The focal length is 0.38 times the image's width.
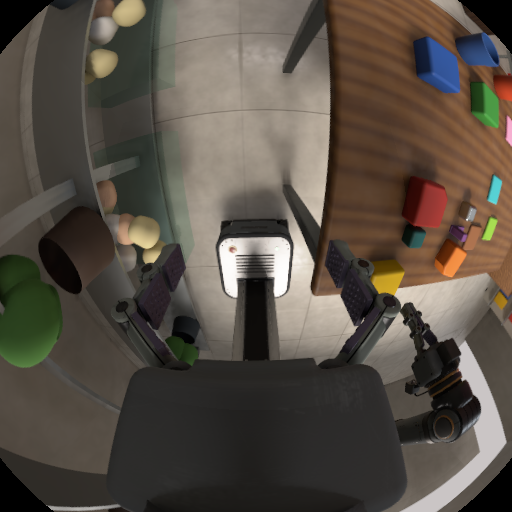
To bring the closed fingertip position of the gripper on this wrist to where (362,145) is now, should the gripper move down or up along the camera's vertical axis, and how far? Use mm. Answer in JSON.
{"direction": "up", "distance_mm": 179}

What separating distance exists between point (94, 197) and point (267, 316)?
865 millimetres

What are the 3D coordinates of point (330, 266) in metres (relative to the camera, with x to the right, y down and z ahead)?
(0.053, 0.007, 0.133)

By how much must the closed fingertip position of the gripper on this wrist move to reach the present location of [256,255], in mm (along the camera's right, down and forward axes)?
(4, -1, 897)

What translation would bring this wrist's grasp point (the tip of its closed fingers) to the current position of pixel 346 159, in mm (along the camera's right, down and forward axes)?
(148, -155, 129)

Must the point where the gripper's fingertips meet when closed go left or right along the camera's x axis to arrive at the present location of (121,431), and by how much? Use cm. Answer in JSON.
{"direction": "left", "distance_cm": 3.3}

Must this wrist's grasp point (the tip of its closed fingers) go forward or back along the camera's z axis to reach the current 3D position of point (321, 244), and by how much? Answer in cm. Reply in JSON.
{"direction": "forward", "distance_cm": 23.2}

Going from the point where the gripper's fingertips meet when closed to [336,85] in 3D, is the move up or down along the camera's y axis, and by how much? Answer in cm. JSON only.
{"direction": "up", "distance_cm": 26.1}

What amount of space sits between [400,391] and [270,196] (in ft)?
19.95

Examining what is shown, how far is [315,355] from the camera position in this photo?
2196 mm

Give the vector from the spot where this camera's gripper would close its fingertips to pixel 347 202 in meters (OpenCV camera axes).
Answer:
(0.162, -0.092, 0.171)

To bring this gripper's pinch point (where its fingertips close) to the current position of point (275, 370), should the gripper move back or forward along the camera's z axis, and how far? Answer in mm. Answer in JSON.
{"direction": "back", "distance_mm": 90}

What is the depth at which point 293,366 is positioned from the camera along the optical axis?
51 mm

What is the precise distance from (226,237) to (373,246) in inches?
28.95

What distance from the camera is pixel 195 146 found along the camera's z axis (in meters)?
0.93

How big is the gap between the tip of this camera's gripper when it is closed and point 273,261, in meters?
0.93

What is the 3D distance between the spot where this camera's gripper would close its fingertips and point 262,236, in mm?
842

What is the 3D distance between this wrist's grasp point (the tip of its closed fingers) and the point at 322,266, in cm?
28.7

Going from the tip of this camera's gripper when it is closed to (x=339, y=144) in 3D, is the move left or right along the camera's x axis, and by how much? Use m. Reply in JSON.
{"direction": "right", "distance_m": 0.133}

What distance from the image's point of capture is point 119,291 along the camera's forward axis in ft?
2.29
